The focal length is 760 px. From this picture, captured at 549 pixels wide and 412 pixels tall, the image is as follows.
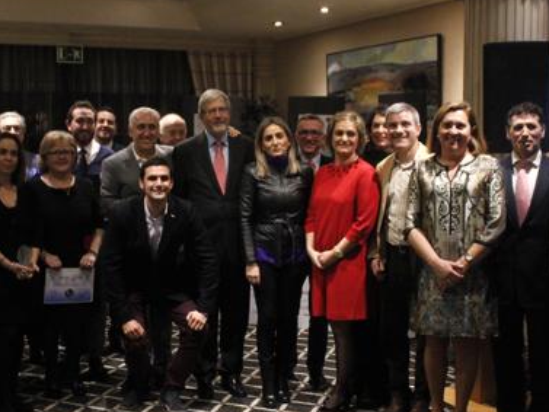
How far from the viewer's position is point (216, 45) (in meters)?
11.3

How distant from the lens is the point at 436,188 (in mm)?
3267

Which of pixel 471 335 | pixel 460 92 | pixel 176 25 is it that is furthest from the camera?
pixel 176 25

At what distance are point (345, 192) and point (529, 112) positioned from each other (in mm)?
878

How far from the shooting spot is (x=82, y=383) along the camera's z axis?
13.4 ft

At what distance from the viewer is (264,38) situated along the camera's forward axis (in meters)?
11.3

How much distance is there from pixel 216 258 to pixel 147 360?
2.11ft

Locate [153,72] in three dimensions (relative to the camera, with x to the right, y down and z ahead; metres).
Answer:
(-1.76, -1.95, 11.03)

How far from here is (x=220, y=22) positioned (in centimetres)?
991

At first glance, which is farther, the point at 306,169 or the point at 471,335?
the point at 306,169

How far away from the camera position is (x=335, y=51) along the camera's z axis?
1021 cm

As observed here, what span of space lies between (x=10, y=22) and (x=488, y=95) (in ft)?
21.7

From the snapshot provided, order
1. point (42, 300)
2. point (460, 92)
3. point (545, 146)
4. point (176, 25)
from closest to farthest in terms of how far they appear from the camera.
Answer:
1. point (42, 300)
2. point (545, 146)
3. point (460, 92)
4. point (176, 25)

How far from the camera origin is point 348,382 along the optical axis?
3779mm

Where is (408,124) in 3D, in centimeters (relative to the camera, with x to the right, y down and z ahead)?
(63, -38, 360)

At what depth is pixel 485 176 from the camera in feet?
10.5

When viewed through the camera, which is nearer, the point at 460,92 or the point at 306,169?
the point at 306,169

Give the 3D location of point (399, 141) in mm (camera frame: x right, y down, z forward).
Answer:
(590, -302, 3624)

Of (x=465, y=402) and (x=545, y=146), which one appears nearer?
(x=465, y=402)

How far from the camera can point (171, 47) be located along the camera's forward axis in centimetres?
1103

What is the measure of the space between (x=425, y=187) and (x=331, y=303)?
0.75 m

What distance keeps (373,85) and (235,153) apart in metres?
5.76

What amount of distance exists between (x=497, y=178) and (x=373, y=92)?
636cm
